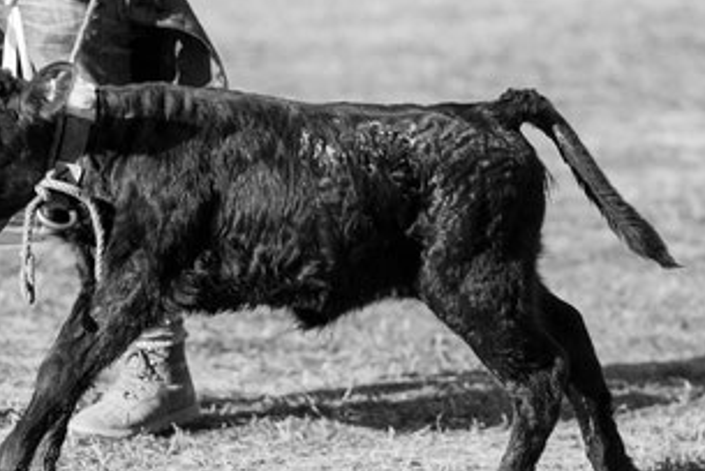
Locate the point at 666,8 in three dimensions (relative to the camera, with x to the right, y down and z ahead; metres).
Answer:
(2.44, -1.77, 17.41)

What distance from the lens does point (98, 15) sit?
19.3ft

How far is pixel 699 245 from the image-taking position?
9.43 metres

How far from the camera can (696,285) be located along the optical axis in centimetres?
871

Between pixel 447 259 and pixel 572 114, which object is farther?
pixel 572 114

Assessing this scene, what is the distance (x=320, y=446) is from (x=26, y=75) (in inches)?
58.5

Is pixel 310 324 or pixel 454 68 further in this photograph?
pixel 454 68

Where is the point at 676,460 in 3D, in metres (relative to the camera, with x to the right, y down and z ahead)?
(0.89, 0.62, 6.15)

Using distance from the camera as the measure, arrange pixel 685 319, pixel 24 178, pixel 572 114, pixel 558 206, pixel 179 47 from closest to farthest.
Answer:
1. pixel 24 178
2. pixel 179 47
3. pixel 685 319
4. pixel 558 206
5. pixel 572 114

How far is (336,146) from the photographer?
203 inches

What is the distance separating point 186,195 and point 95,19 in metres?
0.94

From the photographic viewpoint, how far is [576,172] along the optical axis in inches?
212

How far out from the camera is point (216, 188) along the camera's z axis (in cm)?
512

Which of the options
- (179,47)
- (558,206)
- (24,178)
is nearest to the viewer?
(24,178)

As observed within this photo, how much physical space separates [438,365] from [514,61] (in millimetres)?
7431

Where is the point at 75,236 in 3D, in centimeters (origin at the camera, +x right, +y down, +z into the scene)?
(-63, 0, 518)

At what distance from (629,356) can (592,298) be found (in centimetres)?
90

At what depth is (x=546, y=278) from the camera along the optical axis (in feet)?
28.7

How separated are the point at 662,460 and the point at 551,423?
1011 mm

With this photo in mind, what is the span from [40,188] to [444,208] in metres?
0.91

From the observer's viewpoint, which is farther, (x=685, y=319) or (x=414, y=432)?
(x=685, y=319)

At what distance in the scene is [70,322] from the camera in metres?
5.11

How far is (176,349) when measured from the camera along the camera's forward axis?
6.33m
